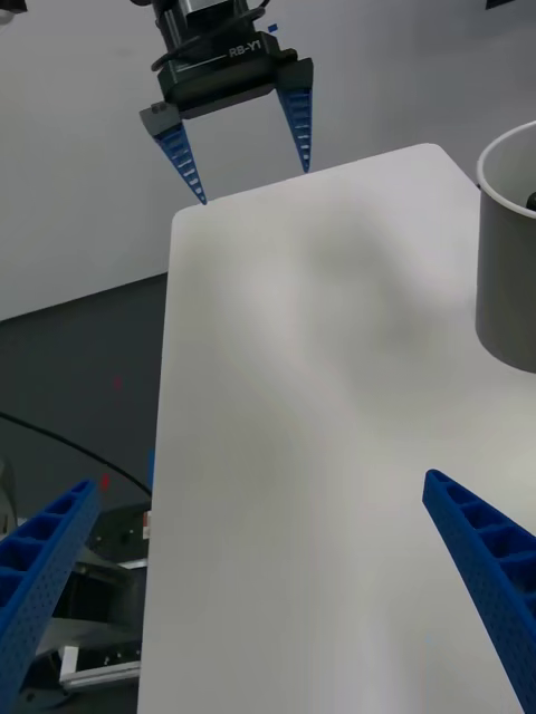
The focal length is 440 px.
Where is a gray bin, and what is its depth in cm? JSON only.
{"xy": [508, 269], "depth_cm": 45.0}
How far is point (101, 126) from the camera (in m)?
1.597
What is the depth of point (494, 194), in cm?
41.2
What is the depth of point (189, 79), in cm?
40.3
